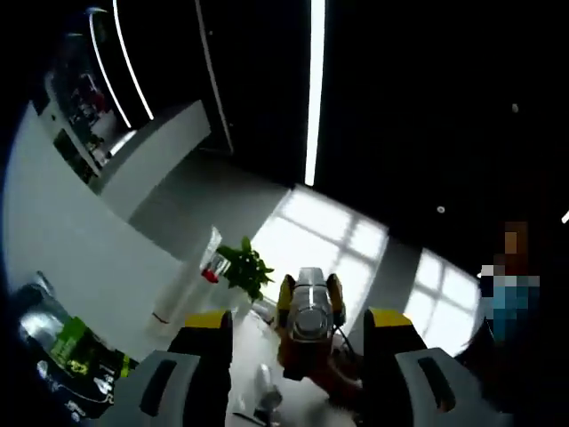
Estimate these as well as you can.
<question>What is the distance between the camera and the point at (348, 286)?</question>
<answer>About 2.425 m.</answer>
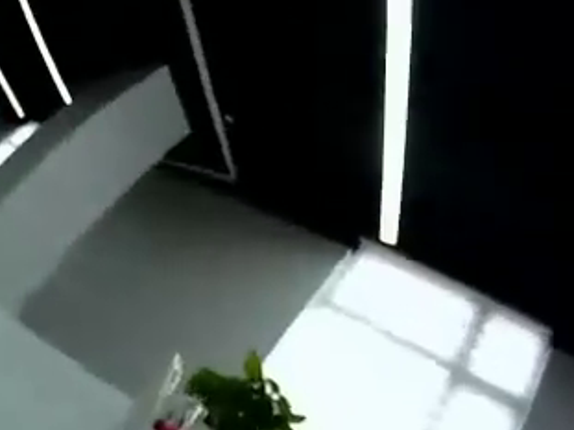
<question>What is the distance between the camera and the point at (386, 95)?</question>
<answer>About 1.977 m.</answer>
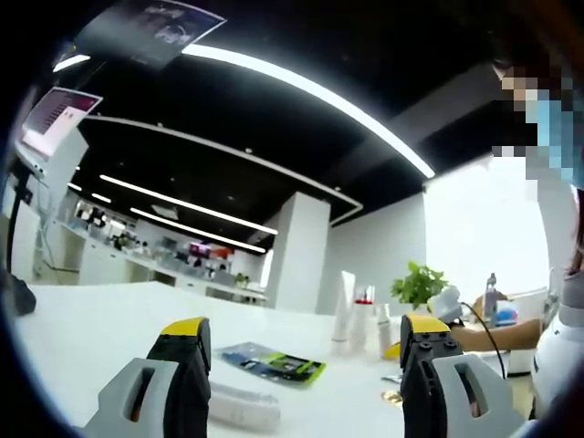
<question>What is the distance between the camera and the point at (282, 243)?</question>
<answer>About 3.605 m.</answer>
